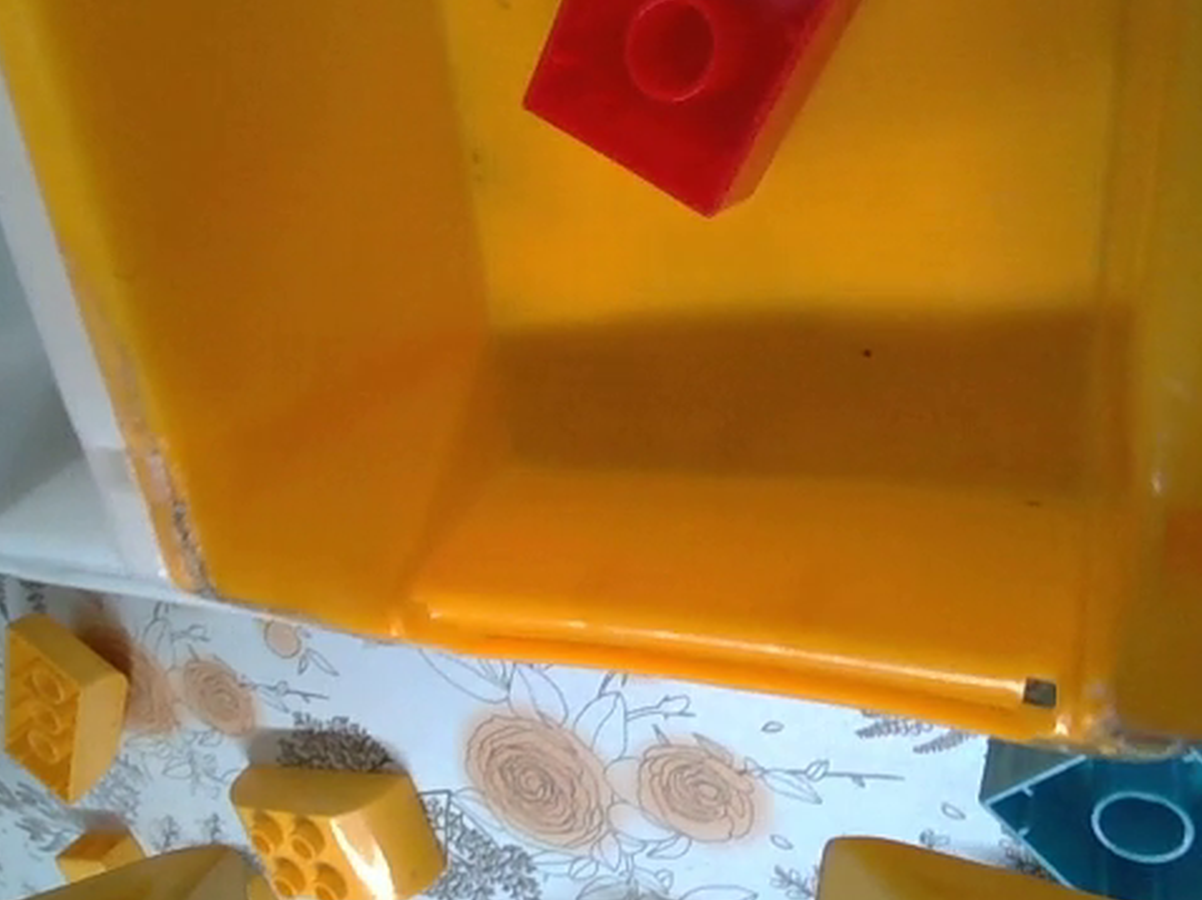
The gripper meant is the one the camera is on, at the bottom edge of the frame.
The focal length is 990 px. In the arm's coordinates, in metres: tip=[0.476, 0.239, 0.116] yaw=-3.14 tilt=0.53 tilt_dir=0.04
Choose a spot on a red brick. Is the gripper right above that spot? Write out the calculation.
Red brick: pixel (690, 49)
Going straight down, the gripper lands at: (738, 596)
Gap right in the image ≈ -0.014 m
Gap up in the image ≈ 0.071 m
Image right, in the arm's axes = (cos(yaw), sin(yaw)) = (cos(-3.14), sin(-3.14)) = (-1.000, -0.002)
Image up, in the arm's axes = (-sin(yaw), cos(yaw)) = (0.002, -1.000)
Move = gap right × image right + gap up × image up = -0.014 × (-1.000, -0.002) + 0.071 × (0.002, -1.000) = (0.014, -0.071) m
Goal = tip + move = (0.476, 0.239) + (0.014, -0.071) = (0.490, 0.168) m
Length of the move = √(0.014² + (-0.071)²) = 0.072 m
Lined up (within 0.02 m)? 0.072 ≥ 0.02, so no
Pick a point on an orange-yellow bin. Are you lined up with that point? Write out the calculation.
Orange-yellow bin: pixel (315, 287)
Going straight down, the gripper lands at: (738, 596)
Gap right in the image ≈ -0.061 m
Gap up in the image ≈ 0.041 m
Image right, in the arm's axes = (cos(yaw), sin(yaw)) = (cos(-3.14), sin(-3.14)) = (-1.000, -0.002)
Image up, in the arm's axes = (-sin(yaw), cos(yaw)) = (0.002, -1.000)
Move = gap right × image right + gap up × image up = -0.061 × (-1.000, -0.002) + 0.041 × (0.002, -1.000) = (0.061, -0.041) m
Goal = tip + move = (0.476, 0.239) + (0.061, -0.041) = (0.537, 0.198) m
Length of the move = √(0.061² + (-0.041)²) = 0.073 m
Lined up (within 0.02 m)? 0.073 ≥ 0.02, so no
